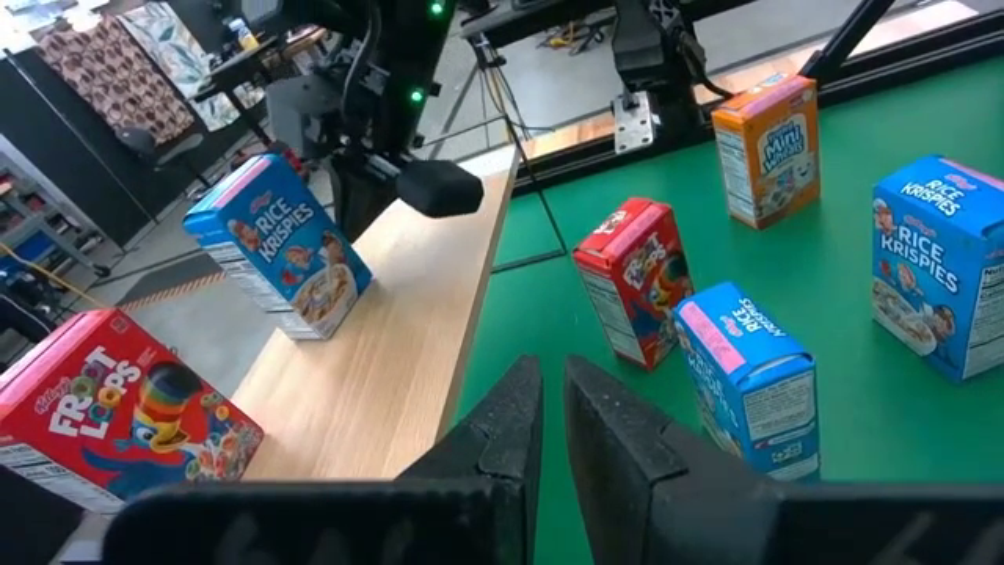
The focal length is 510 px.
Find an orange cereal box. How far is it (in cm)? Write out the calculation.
Position in the image: (764, 123)
Edge pixels: (762, 83), (773, 221)
Span in the image = √((773 - 762)² + (221 - 83)²) = 138 px
True span ≈ 12.8 cm
Depth = focal length · true span / span in the image = 510 · 12.8 / 138 = 47.3 cm
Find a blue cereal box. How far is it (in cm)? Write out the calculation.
Position in the image: (259, 225)
Edge pixels: (241, 287), (325, 214)
Span in the image = √((325 - 241)² + (287 - 214)²) = 111 px
True span ≈ 7.7 cm
Depth = focal length · true span / span in the image = 510 · 7.7 / 111 = 35.4 cm
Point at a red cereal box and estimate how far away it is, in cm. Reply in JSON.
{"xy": [120, 426], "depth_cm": 25.6}
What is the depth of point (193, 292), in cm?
330.7
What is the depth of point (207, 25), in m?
3.410
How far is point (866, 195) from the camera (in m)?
0.471
